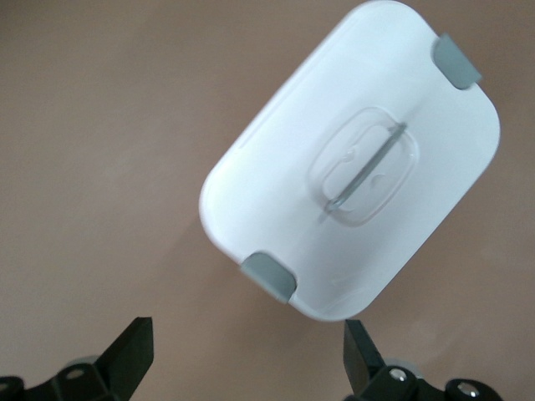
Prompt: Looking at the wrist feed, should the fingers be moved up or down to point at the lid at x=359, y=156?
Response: up

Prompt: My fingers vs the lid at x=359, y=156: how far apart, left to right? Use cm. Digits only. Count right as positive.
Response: 10.9

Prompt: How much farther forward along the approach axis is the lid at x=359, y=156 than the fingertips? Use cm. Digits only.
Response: 20.2

